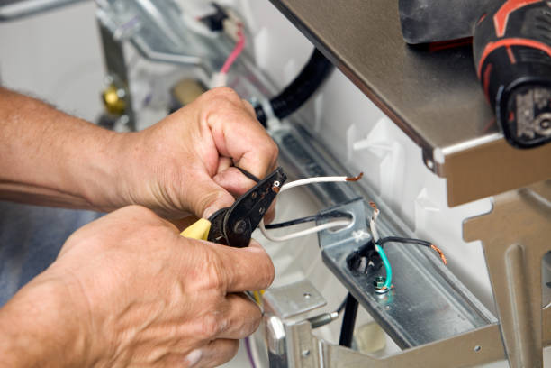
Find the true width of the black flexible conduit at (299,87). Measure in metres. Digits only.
0.021
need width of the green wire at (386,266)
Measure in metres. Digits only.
0.003
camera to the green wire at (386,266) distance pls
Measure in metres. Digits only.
0.771
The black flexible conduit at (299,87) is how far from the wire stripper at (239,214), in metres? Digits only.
0.230
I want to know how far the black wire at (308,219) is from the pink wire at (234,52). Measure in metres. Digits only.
0.325
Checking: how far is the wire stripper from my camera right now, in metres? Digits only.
0.734
